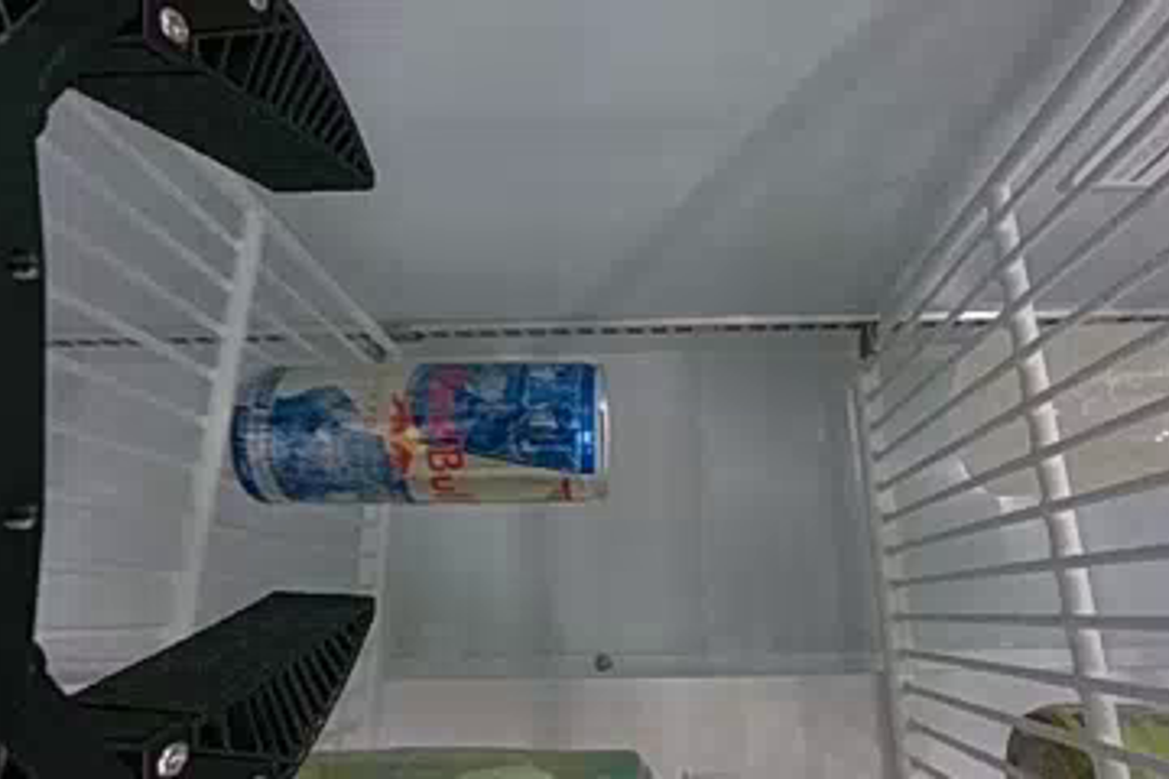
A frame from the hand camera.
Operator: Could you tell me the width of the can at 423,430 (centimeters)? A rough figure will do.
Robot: 5
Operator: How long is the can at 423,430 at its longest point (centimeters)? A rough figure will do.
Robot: 13
